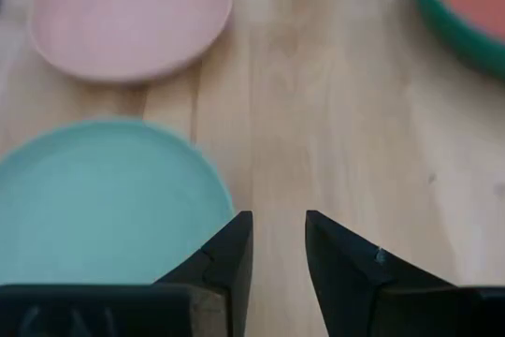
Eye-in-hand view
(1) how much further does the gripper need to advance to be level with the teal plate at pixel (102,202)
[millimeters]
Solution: 112 mm
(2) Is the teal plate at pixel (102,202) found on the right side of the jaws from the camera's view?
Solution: no
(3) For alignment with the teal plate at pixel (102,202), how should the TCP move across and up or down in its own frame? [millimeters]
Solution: left by 122 mm, down by 48 mm
